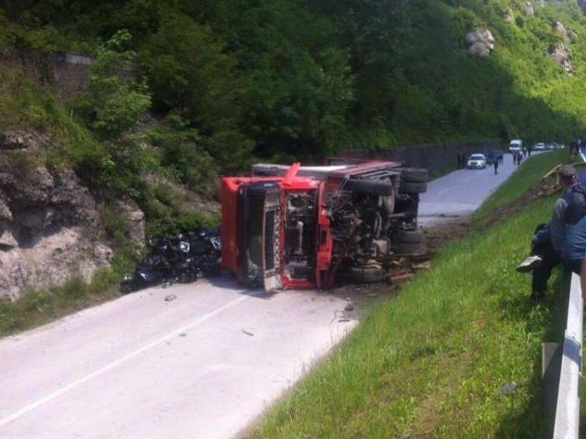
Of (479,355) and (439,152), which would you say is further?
(439,152)

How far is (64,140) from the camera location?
1632 cm

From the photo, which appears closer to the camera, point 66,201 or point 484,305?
point 484,305

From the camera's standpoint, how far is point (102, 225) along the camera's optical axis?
16.4 m

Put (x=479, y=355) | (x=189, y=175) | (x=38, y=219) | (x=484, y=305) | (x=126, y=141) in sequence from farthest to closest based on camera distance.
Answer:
1. (x=189, y=175)
2. (x=126, y=141)
3. (x=38, y=219)
4. (x=484, y=305)
5. (x=479, y=355)

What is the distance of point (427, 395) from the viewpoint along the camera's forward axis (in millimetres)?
6633

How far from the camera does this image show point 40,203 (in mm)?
14690

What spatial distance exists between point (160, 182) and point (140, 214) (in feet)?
7.83

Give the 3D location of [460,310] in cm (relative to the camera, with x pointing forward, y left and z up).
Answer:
(909, -189, -102)

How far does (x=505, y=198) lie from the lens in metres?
31.9

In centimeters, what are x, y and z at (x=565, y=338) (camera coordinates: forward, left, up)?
(484, -164, -72)

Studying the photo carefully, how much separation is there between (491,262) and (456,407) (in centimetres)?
601

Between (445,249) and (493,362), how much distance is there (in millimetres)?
11239

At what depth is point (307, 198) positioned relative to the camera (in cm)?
1566

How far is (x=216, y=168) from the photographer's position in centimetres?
2246

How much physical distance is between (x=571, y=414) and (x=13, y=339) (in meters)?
9.79

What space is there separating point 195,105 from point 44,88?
581cm

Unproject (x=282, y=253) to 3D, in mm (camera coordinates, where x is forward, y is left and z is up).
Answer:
(15333, 200, -635)

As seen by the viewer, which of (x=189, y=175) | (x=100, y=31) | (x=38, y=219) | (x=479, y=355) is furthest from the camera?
(x=100, y=31)

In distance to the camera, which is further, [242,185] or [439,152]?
[439,152]

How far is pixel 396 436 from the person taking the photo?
6026mm

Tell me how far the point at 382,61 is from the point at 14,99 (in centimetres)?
3149

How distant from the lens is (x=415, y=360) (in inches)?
313
